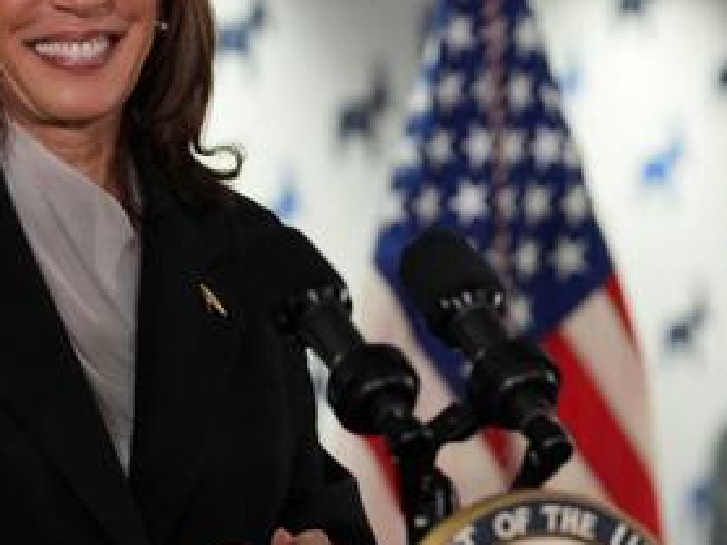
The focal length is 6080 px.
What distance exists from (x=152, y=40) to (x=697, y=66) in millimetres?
18240

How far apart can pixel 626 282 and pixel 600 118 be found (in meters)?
0.67

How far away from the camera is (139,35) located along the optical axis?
3.83 meters

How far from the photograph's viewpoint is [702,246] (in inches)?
873

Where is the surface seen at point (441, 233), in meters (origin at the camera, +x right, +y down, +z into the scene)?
(0.04, -0.02, 3.10)

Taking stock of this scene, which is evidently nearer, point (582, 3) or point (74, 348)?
point (74, 348)

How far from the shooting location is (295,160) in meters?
19.0

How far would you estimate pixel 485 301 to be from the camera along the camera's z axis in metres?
2.95

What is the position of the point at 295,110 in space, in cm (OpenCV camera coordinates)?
(-21, -50, 1896)

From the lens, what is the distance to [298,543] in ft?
11.8

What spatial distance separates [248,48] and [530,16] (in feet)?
33.1

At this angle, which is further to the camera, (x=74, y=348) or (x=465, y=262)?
(x=74, y=348)

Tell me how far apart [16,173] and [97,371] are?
0.50 feet

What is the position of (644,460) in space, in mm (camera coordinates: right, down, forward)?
(389, 260, 8414)

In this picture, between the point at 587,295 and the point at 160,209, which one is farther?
the point at 587,295

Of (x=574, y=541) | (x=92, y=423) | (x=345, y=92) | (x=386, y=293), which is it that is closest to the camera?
(x=574, y=541)

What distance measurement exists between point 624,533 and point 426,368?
18.1 ft

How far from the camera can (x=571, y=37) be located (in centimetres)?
2094

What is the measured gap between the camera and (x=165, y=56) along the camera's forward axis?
13.2 feet

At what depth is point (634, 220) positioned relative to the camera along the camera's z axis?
21.5m

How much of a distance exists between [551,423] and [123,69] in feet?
3.42

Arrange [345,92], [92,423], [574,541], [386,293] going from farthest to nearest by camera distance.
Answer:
1. [345,92]
2. [386,293]
3. [92,423]
4. [574,541]

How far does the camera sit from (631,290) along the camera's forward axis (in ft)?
70.2
